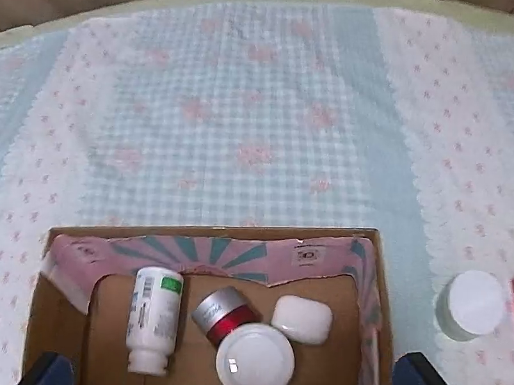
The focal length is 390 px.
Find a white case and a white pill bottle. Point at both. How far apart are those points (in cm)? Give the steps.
White case: pixel (302, 318), depth ≈ 36.6 cm
White pill bottle: pixel (155, 318), depth ≈ 36.1 cm
Difference in the image plane ≈ 14.0 cm
Depth difference = 36.6 − 36.1 = 0.5 cm
Distance = √(difference in the image plane² + depth difference²) = √(14.0² + 0.5²) = 14.0 cm
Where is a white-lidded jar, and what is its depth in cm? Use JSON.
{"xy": [255, 361], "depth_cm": 32.5}
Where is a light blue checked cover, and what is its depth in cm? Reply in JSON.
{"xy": [260, 130], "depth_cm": 48.5}
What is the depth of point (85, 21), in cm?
66.3
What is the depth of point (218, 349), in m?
0.357
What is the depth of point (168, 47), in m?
0.579
